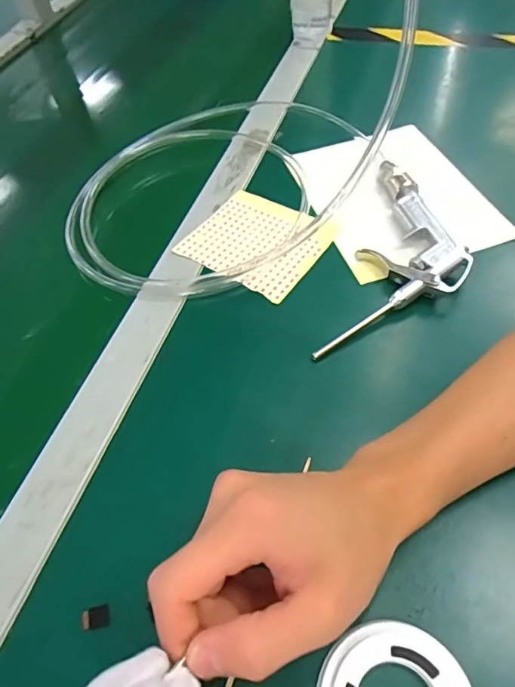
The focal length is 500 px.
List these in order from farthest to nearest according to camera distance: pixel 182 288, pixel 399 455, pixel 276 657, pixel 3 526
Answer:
1. pixel 182 288
2. pixel 3 526
3. pixel 399 455
4. pixel 276 657

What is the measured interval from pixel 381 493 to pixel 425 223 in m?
0.248

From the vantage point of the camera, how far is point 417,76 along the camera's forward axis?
0.672 m

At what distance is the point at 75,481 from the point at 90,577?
2.26 inches

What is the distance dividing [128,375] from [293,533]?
0.641ft

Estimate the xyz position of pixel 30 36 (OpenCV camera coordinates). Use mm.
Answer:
(-348, -470, 762)

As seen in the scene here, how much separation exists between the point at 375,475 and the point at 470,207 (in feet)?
0.951

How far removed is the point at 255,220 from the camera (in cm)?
45.4

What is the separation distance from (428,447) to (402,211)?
23.8 centimetres

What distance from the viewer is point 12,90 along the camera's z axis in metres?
0.645

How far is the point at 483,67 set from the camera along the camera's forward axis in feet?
2.098

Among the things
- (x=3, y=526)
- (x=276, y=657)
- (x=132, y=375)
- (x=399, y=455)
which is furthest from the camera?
(x=132, y=375)

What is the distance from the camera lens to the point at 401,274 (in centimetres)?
38.3

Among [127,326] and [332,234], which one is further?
[332,234]

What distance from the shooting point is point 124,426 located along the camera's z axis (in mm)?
340

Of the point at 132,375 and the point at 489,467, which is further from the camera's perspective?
the point at 132,375

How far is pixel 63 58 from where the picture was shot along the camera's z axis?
0.782 meters

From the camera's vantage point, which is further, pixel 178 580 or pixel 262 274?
pixel 262 274

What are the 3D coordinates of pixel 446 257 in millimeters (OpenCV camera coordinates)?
(145, -66, 381)

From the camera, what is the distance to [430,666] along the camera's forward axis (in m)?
0.236

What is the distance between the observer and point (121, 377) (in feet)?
1.177

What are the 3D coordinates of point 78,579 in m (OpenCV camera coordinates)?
(-0.100, 0.131, 0.277)

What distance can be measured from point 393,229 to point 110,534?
324mm
